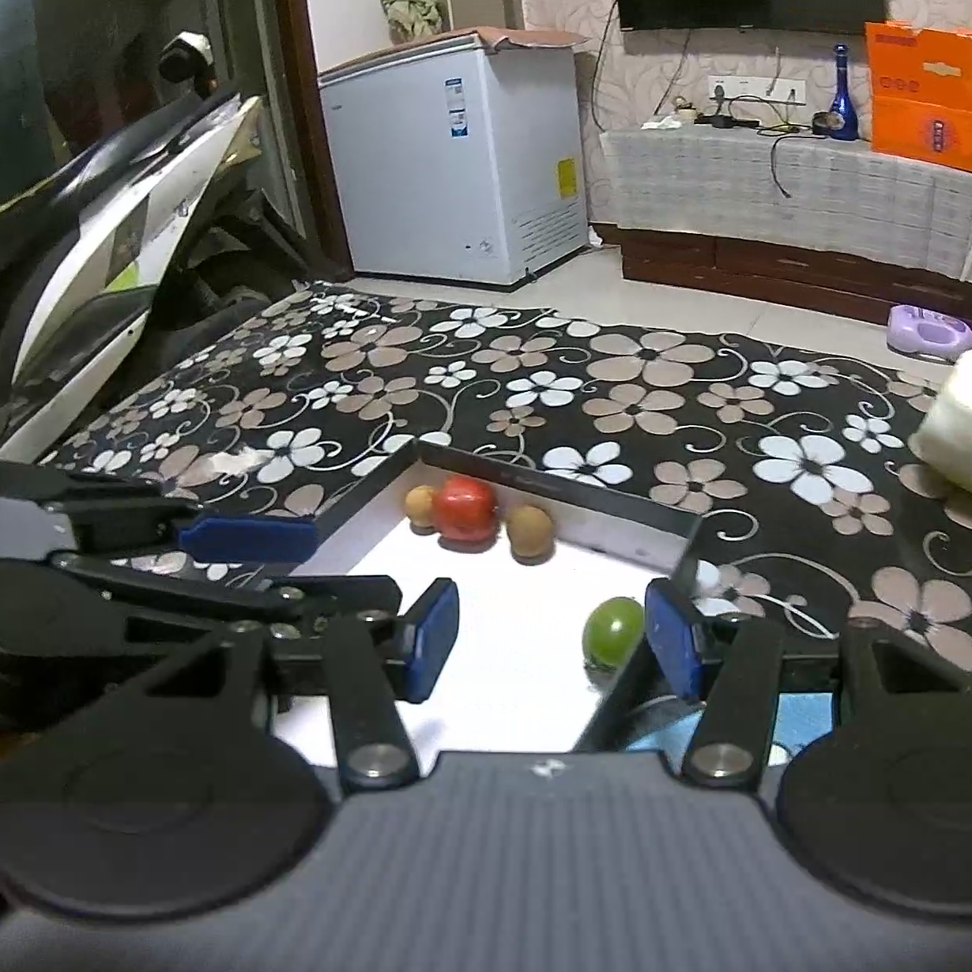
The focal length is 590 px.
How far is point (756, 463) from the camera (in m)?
0.346
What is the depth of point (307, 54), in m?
1.702
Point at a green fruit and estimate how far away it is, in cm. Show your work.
Pixel: (612, 631)
Endpoints: (586, 666), (635, 600)
Apparent size = √((635 − 586)² + (666 − 600)²) = 82 px
Real size ≈ 3.4 cm
Distance = focal length × real size ÷ apparent size = 590 × 3.4 ÷ 82 = 24.5 cm
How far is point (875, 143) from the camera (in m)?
1.244
